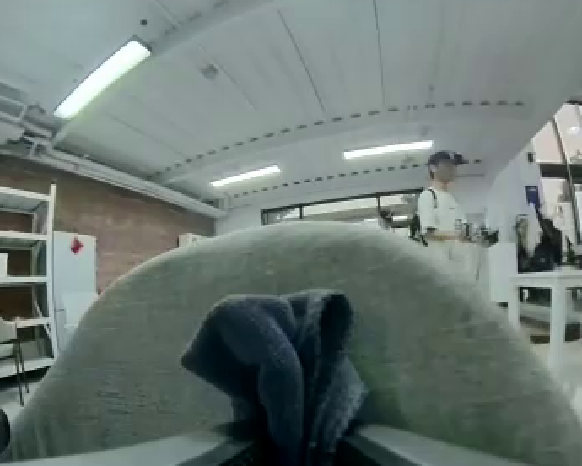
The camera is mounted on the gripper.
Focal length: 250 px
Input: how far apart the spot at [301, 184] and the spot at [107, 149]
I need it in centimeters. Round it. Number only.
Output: 357
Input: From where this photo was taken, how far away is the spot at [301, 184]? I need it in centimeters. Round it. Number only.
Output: 544
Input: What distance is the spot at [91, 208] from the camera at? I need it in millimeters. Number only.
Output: 3261
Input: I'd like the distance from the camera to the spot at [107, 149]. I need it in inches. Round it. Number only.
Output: 131
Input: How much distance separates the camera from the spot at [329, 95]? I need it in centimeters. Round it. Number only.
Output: 291
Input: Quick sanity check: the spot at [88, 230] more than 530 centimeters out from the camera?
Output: no
